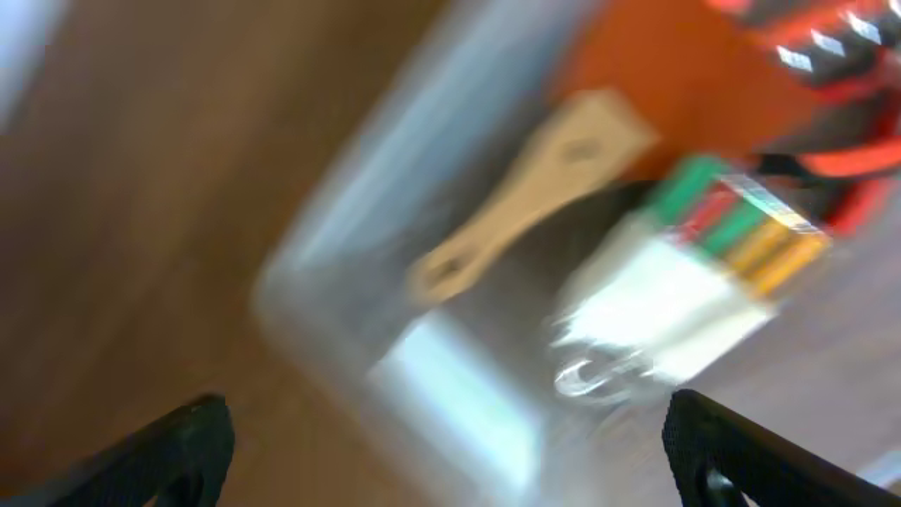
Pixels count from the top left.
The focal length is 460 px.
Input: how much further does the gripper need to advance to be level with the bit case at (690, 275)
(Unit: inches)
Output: ~3.4 in
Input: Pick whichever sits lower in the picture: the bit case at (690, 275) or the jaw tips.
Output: the jaw tips
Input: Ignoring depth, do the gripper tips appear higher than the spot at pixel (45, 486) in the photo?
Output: yes
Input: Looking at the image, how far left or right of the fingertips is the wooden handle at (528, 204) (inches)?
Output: 1.4 in to the right
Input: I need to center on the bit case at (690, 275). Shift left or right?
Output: right
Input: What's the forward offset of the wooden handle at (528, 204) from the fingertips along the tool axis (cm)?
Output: ~12.2 cm
